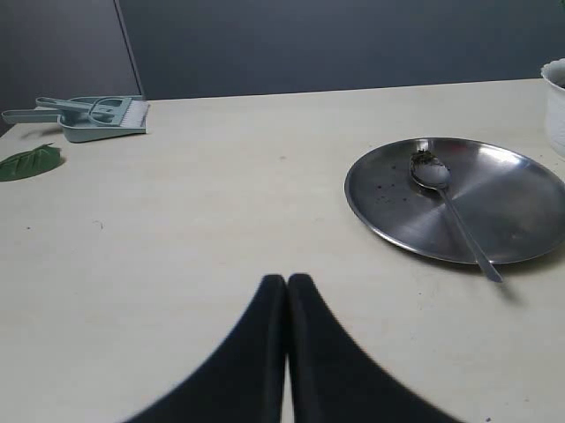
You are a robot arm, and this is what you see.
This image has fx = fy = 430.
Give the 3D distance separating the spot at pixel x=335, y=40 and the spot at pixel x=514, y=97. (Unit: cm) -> 42.8
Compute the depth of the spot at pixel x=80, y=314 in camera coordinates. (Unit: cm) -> 34.2
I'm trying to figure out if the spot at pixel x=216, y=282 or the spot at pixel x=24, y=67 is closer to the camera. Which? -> spot at pixel x=216, y=282
